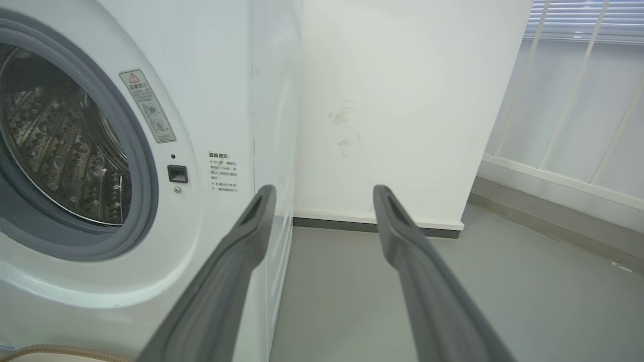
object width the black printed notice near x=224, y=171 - 1.4 inches
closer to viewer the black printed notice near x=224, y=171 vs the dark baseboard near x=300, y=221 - the black printed notice
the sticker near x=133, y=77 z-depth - 10.3 inches
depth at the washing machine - 10.8 inches
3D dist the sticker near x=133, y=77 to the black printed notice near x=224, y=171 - 5.5 inches
